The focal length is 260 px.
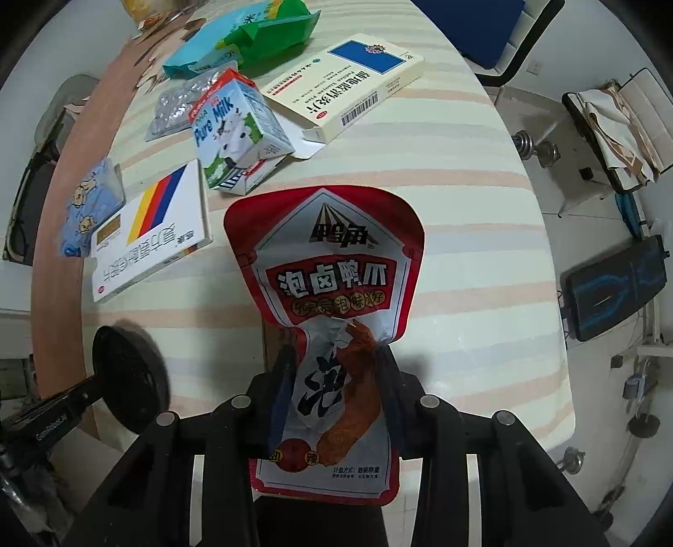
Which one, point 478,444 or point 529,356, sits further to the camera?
point 529,356

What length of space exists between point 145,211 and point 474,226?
231mm

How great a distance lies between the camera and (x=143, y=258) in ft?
0.497

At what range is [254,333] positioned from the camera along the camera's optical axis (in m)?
0.145

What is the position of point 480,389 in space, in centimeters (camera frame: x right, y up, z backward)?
(8.6, -6.1, -12.7)

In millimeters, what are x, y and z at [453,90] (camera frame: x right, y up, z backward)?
(97, 158, -149)

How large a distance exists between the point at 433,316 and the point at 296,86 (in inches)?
7.06

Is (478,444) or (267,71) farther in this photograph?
(267,71)

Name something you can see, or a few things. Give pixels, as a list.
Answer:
- blue chair (483, 25)
- whitish floor (576, 228)

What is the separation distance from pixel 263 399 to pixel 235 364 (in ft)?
0.256

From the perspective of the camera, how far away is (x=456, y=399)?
5.04 inches

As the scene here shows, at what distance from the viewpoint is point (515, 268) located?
0.433ft

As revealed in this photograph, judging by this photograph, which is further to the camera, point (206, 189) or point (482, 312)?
point (206, 189)

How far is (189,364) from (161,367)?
2.8 centimetres

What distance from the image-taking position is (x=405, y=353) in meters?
0.135

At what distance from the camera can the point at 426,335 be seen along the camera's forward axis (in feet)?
0.441

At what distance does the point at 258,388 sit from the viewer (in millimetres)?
82

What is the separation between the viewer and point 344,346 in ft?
0.354
